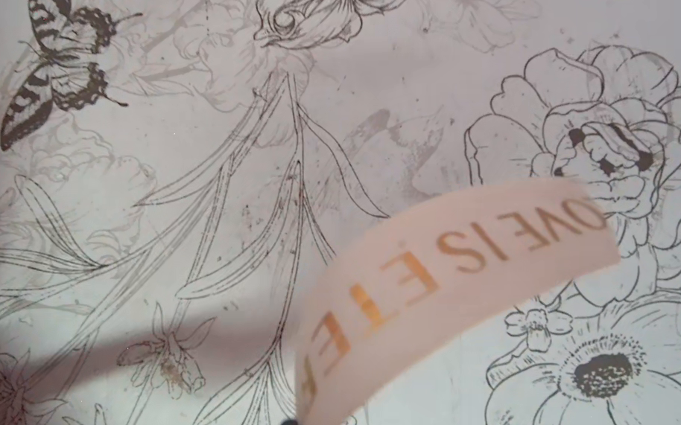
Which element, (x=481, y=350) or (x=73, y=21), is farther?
(x=73, y=21)

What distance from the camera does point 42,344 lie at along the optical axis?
227 mm

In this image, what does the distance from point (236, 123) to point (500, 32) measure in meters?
0.13

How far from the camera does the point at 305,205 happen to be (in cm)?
23.0

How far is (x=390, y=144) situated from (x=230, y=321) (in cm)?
10.4

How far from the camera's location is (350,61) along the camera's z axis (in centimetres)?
23.6

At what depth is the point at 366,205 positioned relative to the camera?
229 millimetres

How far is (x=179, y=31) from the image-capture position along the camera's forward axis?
0.24m

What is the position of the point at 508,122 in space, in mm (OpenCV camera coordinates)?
(75, -39, 231)

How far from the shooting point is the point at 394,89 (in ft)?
0.77

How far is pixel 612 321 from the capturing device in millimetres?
221

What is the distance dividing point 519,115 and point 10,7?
0.861 feet

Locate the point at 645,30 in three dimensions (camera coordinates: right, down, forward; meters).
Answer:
(0.137, -0.079, 0.233)

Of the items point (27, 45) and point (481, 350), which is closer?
point (481, 350)

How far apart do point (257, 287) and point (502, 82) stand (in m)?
0.14

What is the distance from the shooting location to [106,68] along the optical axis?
24.0 cm

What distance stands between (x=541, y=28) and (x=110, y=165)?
8.36 inches

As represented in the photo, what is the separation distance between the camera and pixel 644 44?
0.23 meters

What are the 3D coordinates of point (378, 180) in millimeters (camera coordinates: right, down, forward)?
(16, -15, 230)

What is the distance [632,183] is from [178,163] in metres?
0.20
